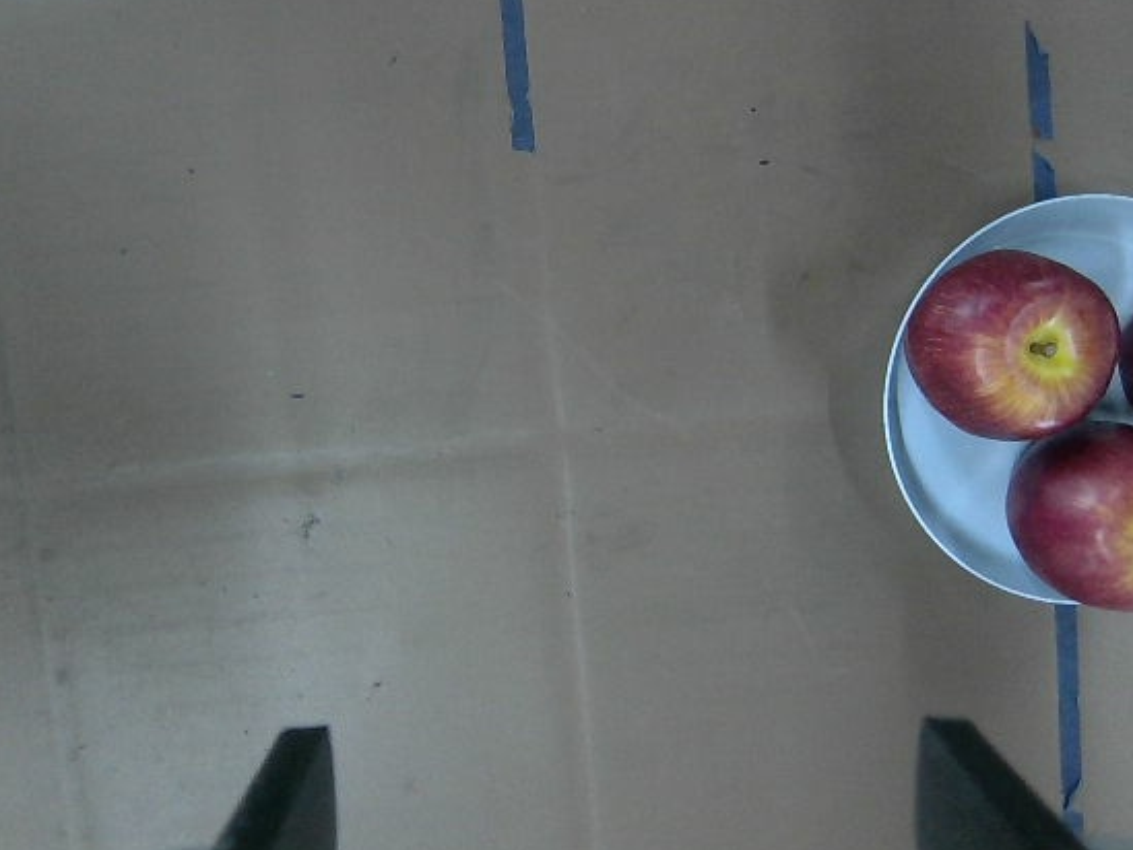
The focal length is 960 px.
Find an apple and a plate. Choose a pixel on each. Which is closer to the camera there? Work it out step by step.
Apple: at (1014, 333), depth ≈ 37.4 cm
Plate: at (1129, 244), depth ≈ 43.0 cm
Depths: 37.4 < 43.0
Closer to the camera: apple
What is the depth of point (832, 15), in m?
0.430
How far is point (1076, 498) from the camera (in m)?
0.394
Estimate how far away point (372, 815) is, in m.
0.461
